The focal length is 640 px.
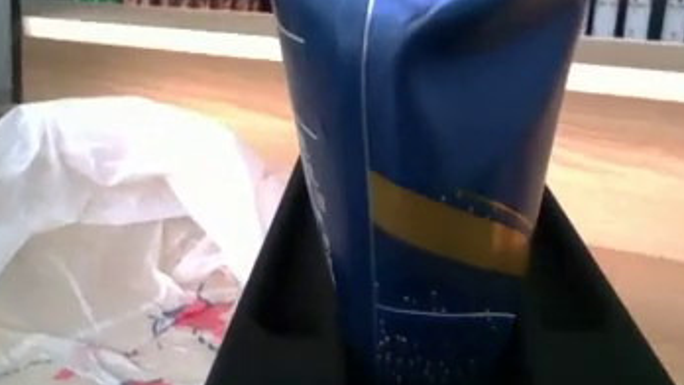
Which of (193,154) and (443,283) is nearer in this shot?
(443,283)

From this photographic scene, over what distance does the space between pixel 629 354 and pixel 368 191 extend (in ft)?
0.125

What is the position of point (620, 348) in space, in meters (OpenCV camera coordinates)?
(0.032, 0.018, 0.076)

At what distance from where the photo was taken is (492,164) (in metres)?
0.061

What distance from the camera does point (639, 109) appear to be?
0.490 m

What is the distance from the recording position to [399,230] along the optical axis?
65 mm

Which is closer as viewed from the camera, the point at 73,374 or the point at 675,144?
the point at 73,374

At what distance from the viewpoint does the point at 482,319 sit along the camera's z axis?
74 mm

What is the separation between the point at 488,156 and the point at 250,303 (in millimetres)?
38

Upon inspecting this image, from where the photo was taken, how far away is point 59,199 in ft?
1.592

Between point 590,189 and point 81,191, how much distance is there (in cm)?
39.9

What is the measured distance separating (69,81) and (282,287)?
28.77 inches

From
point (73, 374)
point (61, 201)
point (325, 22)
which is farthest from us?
point (61, 201)

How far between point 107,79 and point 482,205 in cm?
71.5

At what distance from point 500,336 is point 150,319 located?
0.412 meters

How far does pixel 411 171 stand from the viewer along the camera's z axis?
0.198ft

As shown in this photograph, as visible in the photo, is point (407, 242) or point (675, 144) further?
point (675, 144)

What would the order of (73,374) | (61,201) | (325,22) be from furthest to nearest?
(61,201), (73,374), (325,22)

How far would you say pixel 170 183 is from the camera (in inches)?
18.51

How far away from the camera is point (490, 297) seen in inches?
2.85

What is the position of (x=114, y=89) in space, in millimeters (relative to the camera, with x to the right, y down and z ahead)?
(-247, -113, 715)

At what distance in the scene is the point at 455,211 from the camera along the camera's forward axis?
0.209ft

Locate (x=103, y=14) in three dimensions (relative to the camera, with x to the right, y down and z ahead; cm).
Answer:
(-22.2, -16.6, 60.8)
